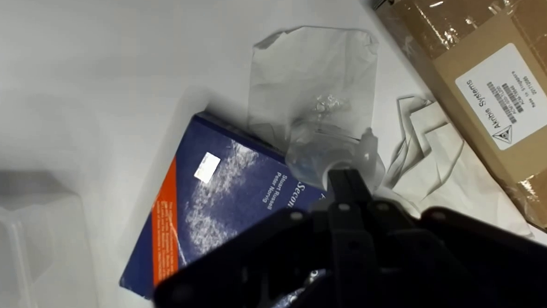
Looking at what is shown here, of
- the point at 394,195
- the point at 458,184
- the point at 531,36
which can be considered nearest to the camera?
the point at 531,36

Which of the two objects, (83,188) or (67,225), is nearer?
(67,225)

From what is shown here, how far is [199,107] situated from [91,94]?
0.352 ft

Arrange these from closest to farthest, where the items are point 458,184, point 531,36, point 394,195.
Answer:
point 531,36 < point 458,184 < point 394,195

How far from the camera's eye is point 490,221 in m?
0.331

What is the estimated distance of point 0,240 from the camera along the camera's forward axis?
0.250 meters

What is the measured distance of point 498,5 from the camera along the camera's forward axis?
0.268 meters

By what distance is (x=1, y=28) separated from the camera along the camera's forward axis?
0.333 m

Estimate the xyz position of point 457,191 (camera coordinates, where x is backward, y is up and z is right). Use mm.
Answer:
(-325, -36, 177)

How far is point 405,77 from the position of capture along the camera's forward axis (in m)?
0.334

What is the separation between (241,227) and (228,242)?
0.701ft

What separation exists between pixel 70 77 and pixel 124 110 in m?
0.060

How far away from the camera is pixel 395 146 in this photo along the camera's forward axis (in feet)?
1.132

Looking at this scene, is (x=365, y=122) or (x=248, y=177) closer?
(x=248, y=177)

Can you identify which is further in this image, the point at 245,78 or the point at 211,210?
the point at 245,78

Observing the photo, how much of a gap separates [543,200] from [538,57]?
0.412ft

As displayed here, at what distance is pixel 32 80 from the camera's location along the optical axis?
1.116 feet

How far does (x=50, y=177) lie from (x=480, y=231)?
0.387 metres

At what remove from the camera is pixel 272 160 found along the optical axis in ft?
1.000

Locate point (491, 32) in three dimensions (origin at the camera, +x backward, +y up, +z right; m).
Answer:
(-0.273, 0.098, 0.177)

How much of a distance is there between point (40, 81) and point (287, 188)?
264mm

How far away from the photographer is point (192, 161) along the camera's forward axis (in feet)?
1.002

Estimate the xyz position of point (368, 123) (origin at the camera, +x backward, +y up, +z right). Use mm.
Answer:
(-342, 30, 95)
